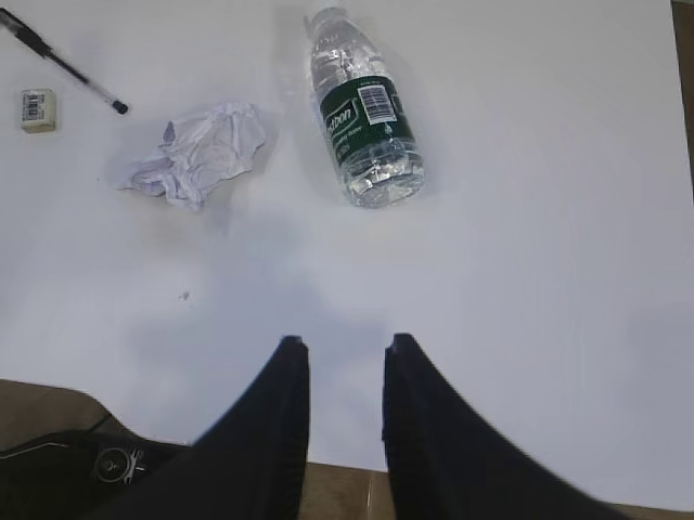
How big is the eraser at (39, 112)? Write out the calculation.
Physical span ≈ 3.4 cm
Edges: (39, 89), (39, 132)
Apparent span = 132 - 89 = 43 px
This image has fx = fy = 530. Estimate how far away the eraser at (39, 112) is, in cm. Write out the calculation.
Depth = focal length * physical span / apparent span = 530 * 3.4 / 43 = 41.9 cm
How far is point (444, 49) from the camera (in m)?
0.476
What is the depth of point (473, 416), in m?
0.084
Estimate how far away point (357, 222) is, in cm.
41.7
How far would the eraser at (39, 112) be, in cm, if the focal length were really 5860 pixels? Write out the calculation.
Depth = focal length * physical span / apparent span = 5860 * 3.4 / 43 = 463.3 cm
